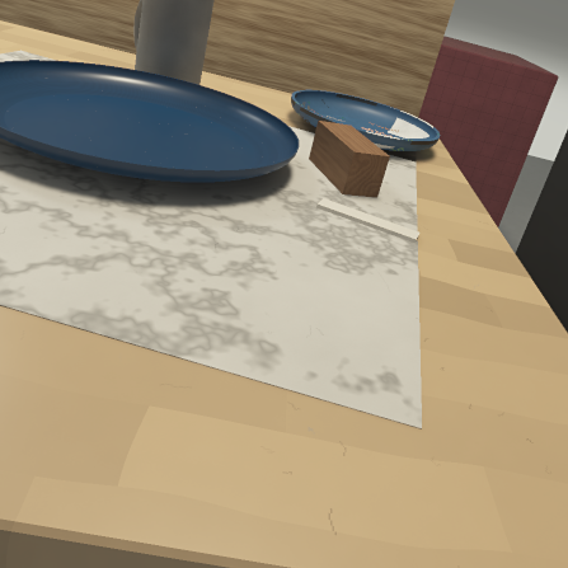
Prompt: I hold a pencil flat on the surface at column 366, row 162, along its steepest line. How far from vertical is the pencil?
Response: Approximately 0 degrees.

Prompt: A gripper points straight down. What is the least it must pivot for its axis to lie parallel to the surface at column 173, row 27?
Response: Approximately 0 degrees.

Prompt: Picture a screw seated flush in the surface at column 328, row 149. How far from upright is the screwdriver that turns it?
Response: Approximately 90 degrees.

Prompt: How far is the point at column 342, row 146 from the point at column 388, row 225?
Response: Approximately 9.2 cm.

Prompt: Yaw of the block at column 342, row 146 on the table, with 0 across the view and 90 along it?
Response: Approximately 71 degrees.

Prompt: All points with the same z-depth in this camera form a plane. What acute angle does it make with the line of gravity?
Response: Approximately 29 degrees.

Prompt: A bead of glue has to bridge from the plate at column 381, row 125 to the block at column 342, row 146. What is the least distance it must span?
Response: Approximately 5.3 cm.

